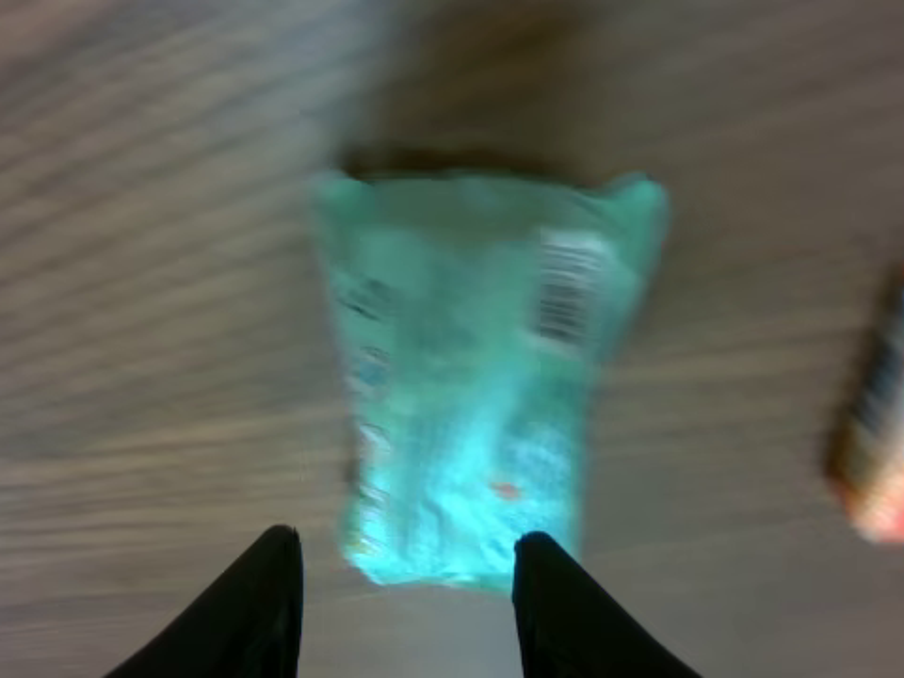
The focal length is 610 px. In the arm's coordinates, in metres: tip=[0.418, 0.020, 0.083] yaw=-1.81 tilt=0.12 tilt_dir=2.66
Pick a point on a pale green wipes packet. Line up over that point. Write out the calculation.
Pale green wipes packet: at (488, 264)
Where the gripper would land: (423, 353)
Offset right in the picture ≈ 0.015 m
Offset up in the picture ≈ 0.020 m
Picture right, in the arm's axes = (cos(yaw), sin(yaw)) = (cos(-1.81), sin(-1.81)) = (-0.237, -0.972)
Picture up, in the arm's axes = (-sin(yaw), cos(yaw)) = (0.972, -0.237)
Move = offset right × picture right + offset up × picture up = 0.015 × (-0.237, -0.972) + 0.020 × (0.972, -0.237) = (0.016, -0.019) m
Target = tip + move = (0.418, 0.020) + (0.016, -0.019) = (0.434, 0.001) m
Length of the move = √(0.016² + (-0.019)²) = 0.025 m
Lined up already (within 0.02 m)? 0.025 ≥ 0.02, so no
